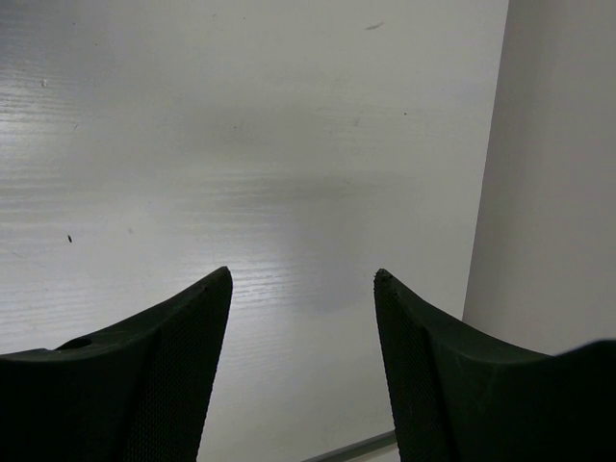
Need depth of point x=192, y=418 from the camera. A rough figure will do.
0.10 m

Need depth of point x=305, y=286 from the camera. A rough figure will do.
0.26 m

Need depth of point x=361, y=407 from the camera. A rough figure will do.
0.31 m

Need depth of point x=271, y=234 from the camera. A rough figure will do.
0.24 m

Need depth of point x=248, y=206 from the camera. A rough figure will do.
0.23 m

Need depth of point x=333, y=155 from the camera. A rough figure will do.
0.24 m

